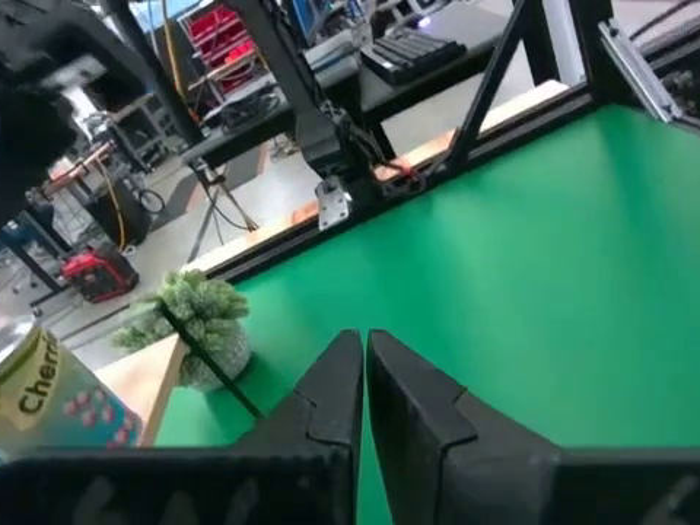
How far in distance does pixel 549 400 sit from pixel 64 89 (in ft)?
1.299

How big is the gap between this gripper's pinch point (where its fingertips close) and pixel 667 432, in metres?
0.295

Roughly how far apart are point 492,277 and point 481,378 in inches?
5.13

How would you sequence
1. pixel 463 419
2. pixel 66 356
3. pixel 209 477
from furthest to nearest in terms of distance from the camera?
1. pixel 66 356
2. pixel 463 419
3. pixel 209 477

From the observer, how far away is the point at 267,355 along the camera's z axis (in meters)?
0.578

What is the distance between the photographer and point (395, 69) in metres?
1.049

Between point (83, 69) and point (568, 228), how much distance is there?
46.3cm

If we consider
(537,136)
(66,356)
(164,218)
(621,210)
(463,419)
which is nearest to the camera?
(463,419)

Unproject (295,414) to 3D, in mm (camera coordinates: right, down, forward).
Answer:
(-8, 21, 65)

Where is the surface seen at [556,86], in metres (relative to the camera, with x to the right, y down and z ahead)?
(0.317, -0.271, 0.749)

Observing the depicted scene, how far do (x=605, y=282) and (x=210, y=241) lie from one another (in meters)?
3.605

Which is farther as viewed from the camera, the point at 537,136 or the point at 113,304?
the point at 113,304

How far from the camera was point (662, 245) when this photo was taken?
435 mm

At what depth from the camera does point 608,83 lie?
2.160ft

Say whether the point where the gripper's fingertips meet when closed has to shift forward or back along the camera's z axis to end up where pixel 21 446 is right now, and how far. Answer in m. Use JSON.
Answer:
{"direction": "forward", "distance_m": 0.137}

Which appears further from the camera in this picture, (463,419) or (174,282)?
(174,282)

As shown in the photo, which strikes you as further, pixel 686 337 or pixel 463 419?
pixel 686 337

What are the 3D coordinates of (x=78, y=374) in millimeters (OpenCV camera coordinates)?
(-166, 68, 275)

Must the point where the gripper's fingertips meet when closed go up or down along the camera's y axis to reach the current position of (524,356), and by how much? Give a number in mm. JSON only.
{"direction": "down", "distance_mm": 60}

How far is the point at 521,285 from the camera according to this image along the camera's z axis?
18.75 inches

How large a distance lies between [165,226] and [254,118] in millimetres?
4001

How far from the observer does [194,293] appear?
1.694 ft

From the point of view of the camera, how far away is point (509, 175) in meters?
0.651

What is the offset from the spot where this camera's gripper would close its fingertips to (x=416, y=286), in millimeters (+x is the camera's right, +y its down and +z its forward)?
(72, 8, 440)

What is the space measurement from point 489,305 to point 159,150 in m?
5.969

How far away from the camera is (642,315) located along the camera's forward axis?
388mm

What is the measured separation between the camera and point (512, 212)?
1.900ft
